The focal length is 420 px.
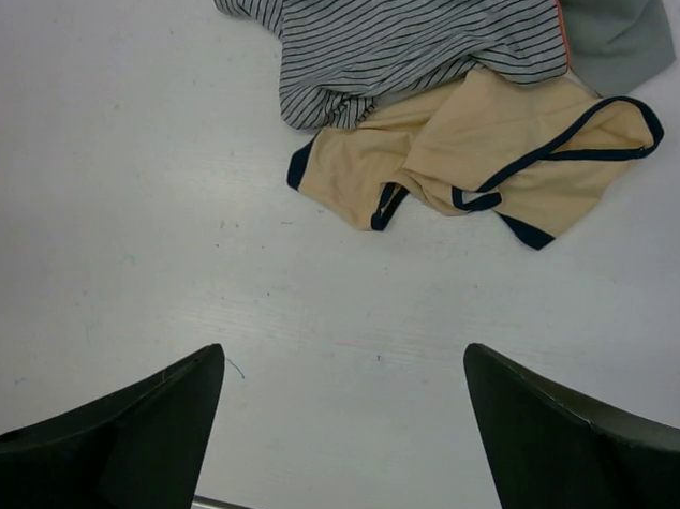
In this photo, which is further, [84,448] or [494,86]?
[494,86]

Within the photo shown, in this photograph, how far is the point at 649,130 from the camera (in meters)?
0.302

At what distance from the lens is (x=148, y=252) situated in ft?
1.369

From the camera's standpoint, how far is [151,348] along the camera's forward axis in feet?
1.386

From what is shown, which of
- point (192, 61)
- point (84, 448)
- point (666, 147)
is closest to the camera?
point (84, 448)

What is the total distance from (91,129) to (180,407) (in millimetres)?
420

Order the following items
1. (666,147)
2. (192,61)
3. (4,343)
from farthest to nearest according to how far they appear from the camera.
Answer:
(4,343), (192,61), (666,147)

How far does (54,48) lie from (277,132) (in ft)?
0.852

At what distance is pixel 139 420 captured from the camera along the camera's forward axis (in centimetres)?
8.5

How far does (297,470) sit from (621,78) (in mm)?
426

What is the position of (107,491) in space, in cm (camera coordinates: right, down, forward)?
(-4.1, 4.2, 7.4)

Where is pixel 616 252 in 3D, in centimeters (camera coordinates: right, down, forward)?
(21.5, -0.2, 32.1)

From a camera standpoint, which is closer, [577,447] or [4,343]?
[577,447]

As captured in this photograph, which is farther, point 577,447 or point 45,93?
point 45,93

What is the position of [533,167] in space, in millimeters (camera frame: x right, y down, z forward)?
(149, -67, 321)

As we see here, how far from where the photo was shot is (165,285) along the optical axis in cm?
41.5

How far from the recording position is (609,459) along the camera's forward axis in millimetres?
66

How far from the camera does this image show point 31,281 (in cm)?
45.4

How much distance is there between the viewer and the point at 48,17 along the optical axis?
0.432 metres

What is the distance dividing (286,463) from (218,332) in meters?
0.140

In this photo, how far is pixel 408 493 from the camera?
37.0 cm

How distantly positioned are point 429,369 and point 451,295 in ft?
0.219

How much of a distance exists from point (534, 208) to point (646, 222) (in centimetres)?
8.4
